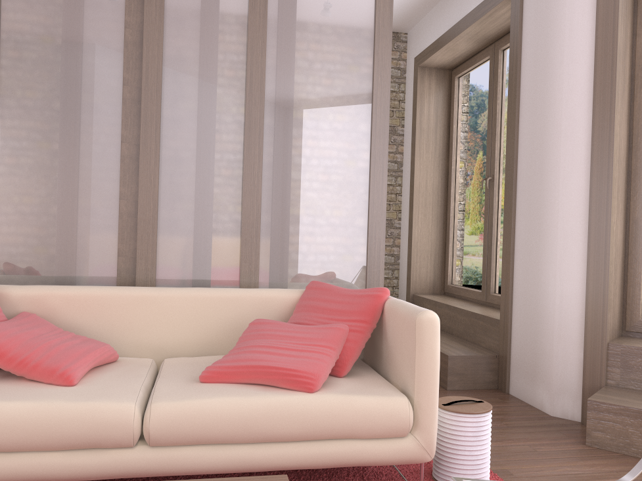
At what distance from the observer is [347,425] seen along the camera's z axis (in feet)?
7.02

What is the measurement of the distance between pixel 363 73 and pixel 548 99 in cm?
123

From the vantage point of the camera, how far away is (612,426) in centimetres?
290

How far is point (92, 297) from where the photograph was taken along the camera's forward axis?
2.73 m

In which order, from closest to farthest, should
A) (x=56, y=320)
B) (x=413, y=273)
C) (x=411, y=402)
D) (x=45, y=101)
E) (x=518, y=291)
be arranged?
(x=411, y=402) < (x=56, y=320) < (x=45, y=101) < (x=518, y=291) < (x=413, y=273)

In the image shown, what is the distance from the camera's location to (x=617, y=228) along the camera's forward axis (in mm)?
3377

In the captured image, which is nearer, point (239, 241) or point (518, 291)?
point (239, 241)

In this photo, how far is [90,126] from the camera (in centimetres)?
305

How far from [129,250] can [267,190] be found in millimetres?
792

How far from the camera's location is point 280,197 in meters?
3.16

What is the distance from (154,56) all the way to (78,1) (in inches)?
18.7

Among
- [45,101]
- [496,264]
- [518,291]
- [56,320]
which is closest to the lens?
[56,320]

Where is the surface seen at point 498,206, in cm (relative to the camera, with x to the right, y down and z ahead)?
(148, -29, 486)

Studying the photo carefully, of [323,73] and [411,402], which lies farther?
[323,73]

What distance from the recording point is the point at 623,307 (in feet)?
11.7

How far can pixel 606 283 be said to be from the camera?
326 cm

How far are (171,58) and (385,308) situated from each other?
1726mm

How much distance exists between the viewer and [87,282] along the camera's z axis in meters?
3.06

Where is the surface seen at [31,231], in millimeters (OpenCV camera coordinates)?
(-1482, -47, 3002)

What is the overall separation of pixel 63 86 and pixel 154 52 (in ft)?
1.63

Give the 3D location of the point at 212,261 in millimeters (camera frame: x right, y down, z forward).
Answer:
(-582, 113, 3137)

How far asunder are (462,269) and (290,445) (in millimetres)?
3693

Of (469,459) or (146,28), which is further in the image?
(146,28)
